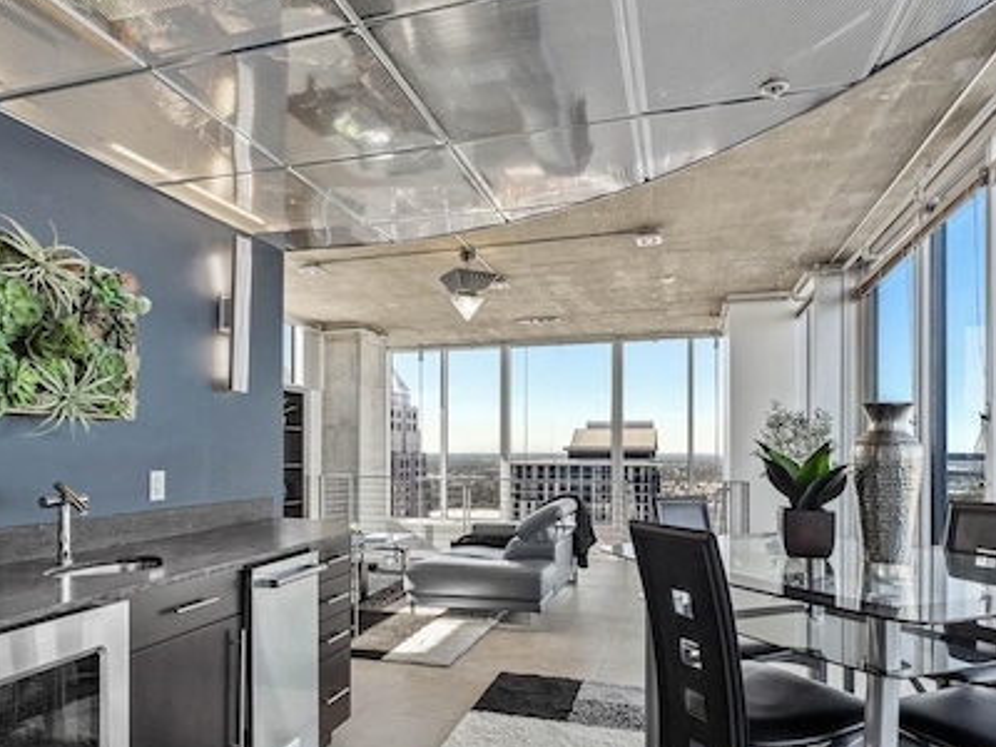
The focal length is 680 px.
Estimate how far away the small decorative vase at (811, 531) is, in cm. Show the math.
Opposite edges: (781, 534), (836, 534)
True span ~ 16.6 cm
Span in pixels = 836 - 781 = 55 px
Distance from the camera = focal length * true span / span in pixels = 680 * 16.6 / 55 = 205.2 cm
